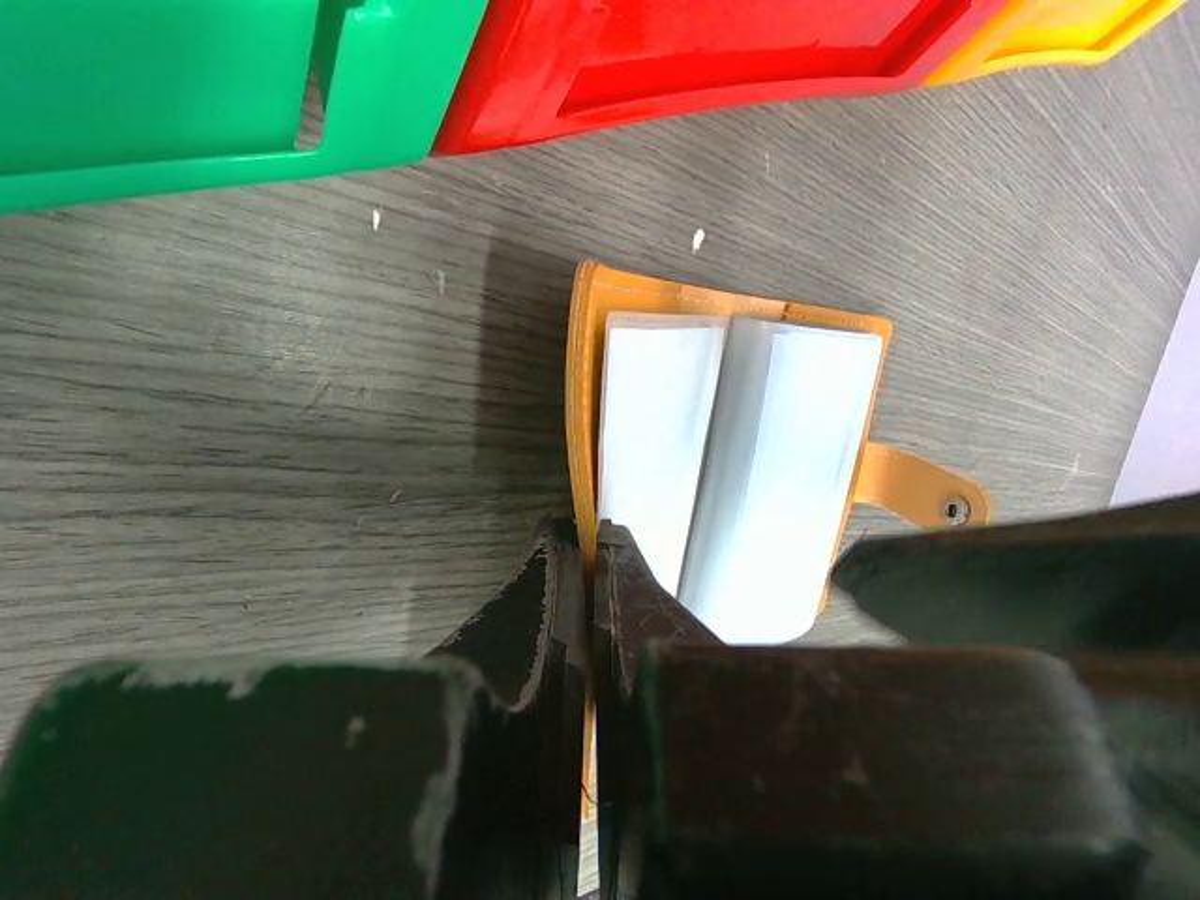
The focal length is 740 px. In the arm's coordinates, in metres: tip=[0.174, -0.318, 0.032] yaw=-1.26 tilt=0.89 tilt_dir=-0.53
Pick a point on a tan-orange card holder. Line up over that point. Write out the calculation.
Tan-orange card holder: at (902, 482)
Going straight down, the gripper lands at: (528, 516)
Gap right in the image ≈ 0.128 m
Gap up in the image ≈ -0.019 m, ignoring height (the point only appears above the landing spot because of the viewpoint)
Image right, in the arm's axes = (cos(yaw), sin(yaw)) = (cos(-1.26), sin(-1.26)) = (0.306, -0.952)
Image up, in the arm's axes = (-sin(yaw), cos(yaw)) = (0.952, 0.306)
Move = gap right × image right + gap up × image up = 0.128 × (0.306, -0.952) + (-0.019) × (0.952, 0.306) = (0.021, -0.128) m
Target = tip + move = (0.174, -0.318) + (0.021, -0.128) = (0.195, -0.446) m
Distance to move = √(0.021² + (-0.128)²) = 0.130 m
Already lined up (within 0.02 m)? 0.130 ≥ 0.02, so no
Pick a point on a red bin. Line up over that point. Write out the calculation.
Red bin: at (555, 66)
Going straight down, the gripper lands at: (528, 516)
Gap right in the image ≈ -0.028 m, ignoring height (the point only appears right of the landing spot because of the viewpoint)
Gap up in the image ≈ 0.080 m
Image right, in the arm's axes = (cos(yaw), sin(yaw)) = (cos(-1.26), sin(-1.26)) = (0.306, -0.952)
Image up, in the arm's axes = (-sin(yaw), cos(yaw)) = (0.952, 0.306)
Move = gap right × image right + gap up × image up = -0.028 × (0.306, -0.952) + 0.080 × (0.952, 0.306) = (0.068, 0.051) m
Target = tip + move = (0.174, -0.318) + (0.068, 0.051) = (0.242, -0.267) m
Distance to move = √(0.068² + 0.051²) = 0.085 m
Already lined up (within 0.02 m)? 0.085 ≥ 0.02, so no
